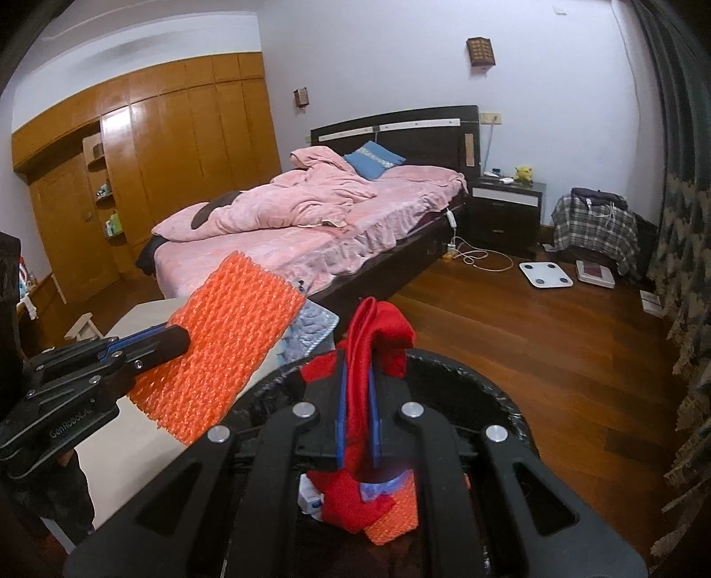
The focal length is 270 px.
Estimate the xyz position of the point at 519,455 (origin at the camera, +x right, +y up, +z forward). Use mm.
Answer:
(46, -46, 57)

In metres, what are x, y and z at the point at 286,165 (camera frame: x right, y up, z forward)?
(-0.981, 1.763, 3.437)

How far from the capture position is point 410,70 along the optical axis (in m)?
1.711

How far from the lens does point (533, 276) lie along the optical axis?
134.4cm

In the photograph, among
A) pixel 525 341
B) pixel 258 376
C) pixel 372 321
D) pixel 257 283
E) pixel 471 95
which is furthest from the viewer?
pixel 471 95

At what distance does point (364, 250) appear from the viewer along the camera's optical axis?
1200 mm

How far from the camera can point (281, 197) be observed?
114.8 centimetres

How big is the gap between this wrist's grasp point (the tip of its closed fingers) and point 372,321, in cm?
2.7

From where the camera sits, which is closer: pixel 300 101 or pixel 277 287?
pixel 277 287

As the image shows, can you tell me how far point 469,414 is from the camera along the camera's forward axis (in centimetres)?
28.6

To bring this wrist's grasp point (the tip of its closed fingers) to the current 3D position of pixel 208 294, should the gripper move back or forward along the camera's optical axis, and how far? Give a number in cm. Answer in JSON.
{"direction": "forward", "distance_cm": 2.9}

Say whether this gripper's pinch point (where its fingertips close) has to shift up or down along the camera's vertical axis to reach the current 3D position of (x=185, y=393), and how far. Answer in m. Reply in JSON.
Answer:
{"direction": "down", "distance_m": 0.023}

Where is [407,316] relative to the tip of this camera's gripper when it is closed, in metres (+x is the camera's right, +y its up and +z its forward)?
(0.236, -0.080, 1.129)

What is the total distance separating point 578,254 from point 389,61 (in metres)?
2.189

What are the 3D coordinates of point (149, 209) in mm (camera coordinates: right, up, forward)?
(-2412, 960, 2380)

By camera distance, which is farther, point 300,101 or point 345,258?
point 300,101

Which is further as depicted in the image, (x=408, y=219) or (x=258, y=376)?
(x=408, y=219)

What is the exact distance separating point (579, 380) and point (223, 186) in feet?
12.544

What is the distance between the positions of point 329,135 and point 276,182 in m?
1.503

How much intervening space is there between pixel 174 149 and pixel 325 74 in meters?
1.942

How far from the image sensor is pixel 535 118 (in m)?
1.308

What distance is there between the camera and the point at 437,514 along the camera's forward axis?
4.2cm

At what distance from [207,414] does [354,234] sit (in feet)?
3.488

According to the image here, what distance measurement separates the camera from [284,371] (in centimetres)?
34.2

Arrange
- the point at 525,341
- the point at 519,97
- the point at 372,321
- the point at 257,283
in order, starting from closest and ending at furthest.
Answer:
the point at 372,321 < the point at 257,283 < the point at 525,341 < the point at 519,97

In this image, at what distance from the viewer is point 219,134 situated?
107.21 inches

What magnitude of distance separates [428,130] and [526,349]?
181.5cm
